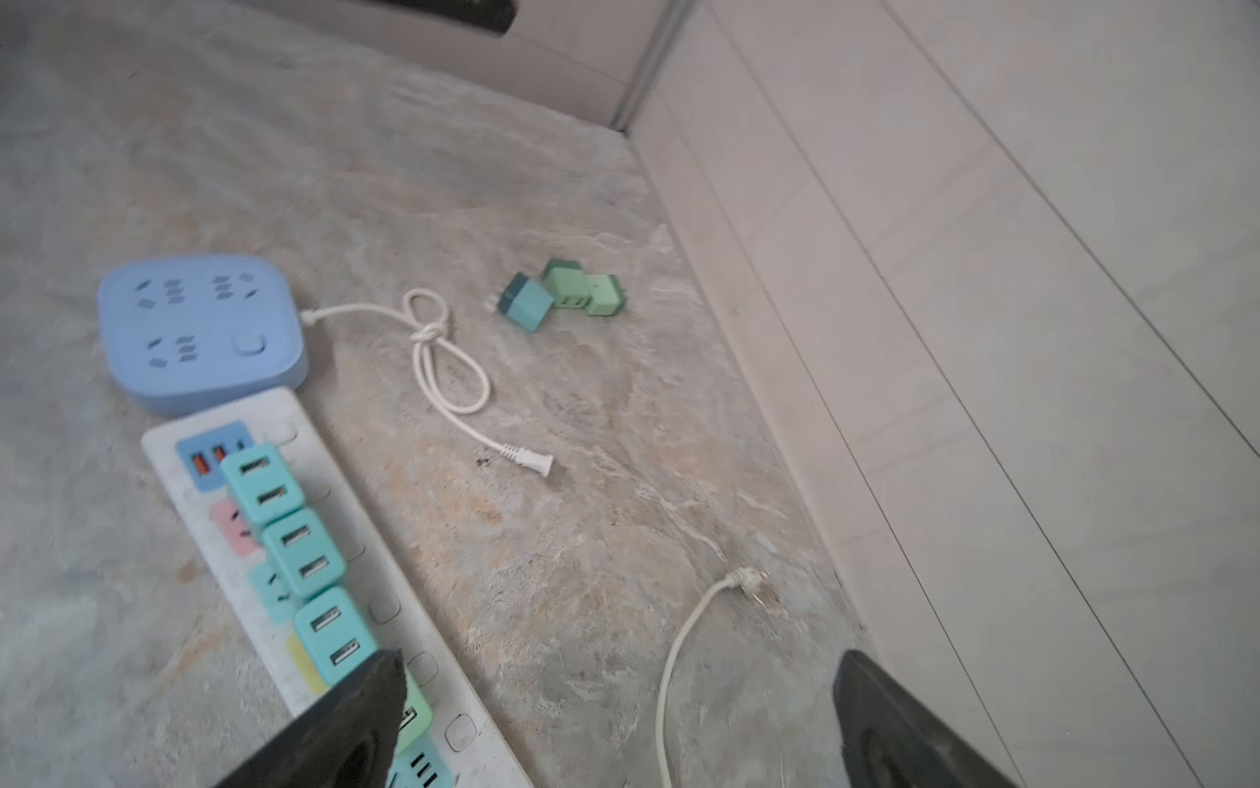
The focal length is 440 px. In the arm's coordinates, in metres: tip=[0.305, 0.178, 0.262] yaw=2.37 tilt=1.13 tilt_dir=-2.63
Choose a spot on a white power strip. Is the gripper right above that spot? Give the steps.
White power strip: at (474, 750)
Spot straight below the gripper: (406, 710)
Offset right in the picture ≈ 0.041 m
Offset up in the picture ≈ -0.020 m
Picture right, in the arm's axes = (cos(yaw), sin(yaw)) = (cos(2.37), sin(2.37)) = (-0.717, 0.697)
Picture up, in the arm's axes = (-sin(yaw), cos(yaw)) = (-0.697, -0.717)
Move = offset right × picture right + offset up × picture up = 0.041 × (-0.717, 0.697) + (-0.020) × (-0.697, -0.717) = (-0.015, 0.043) m
Goal = tip + move = (0.305, 0.178) + (-0.015, 0.043) = (0.290, 0.221) m
Distance to move = √((-0.015)² + 0.043²) = 0.046 m
Lined up (within 0.02 m)? 0.046 ≥ 0.02, so no
